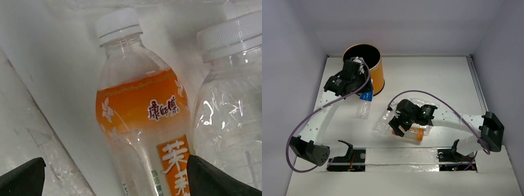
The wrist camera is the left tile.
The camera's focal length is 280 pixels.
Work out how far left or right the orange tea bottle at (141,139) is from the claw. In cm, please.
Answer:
right 1.6 centimetres
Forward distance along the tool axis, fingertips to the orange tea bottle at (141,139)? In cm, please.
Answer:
2.4 centimetres
